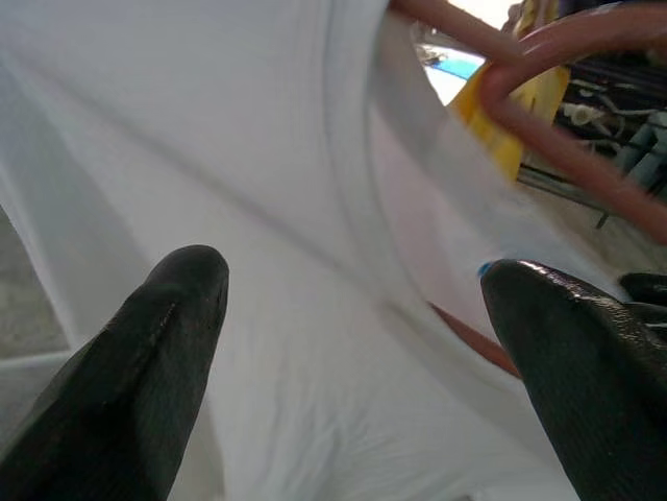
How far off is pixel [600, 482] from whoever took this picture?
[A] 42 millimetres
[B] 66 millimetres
B

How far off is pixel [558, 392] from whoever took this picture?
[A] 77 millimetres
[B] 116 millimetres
A

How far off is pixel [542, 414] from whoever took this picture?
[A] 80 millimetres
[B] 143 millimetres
A

